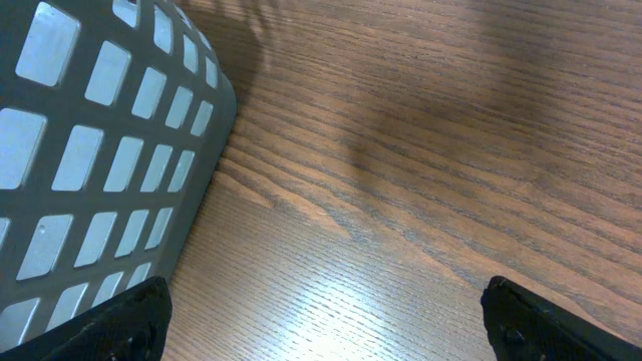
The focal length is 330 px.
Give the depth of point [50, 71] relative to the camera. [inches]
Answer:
3.9 inches
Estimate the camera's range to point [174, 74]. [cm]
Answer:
15.1 centimetres
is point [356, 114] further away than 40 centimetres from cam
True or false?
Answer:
False
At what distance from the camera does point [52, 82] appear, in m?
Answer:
0.100 metres
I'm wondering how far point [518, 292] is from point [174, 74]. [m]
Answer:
0.157 metres
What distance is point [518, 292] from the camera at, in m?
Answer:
0.079 metres
